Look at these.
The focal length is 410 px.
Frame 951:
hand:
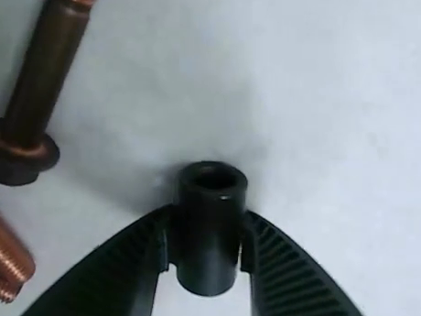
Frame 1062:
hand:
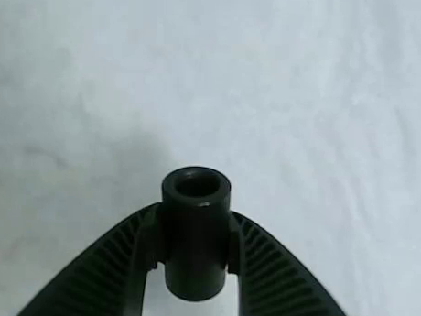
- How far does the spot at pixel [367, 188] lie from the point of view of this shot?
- Approximately 14.9 centimetres
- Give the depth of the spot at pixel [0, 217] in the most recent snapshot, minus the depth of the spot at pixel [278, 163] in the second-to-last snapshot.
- 3.8 centimetres
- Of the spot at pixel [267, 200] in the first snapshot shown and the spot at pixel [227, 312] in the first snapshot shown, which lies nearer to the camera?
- The spot at pixel [267, 200] in the first snapshot shown
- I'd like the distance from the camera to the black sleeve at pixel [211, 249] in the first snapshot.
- Approximately 11.7 centimetres
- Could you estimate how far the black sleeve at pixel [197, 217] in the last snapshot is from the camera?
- Approximately 11.6 centimetres
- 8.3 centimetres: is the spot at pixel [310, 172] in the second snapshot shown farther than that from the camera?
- Yep
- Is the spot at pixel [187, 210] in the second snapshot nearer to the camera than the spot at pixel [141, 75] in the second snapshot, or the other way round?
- The spot at pixel [187, 210] in the second snapshot
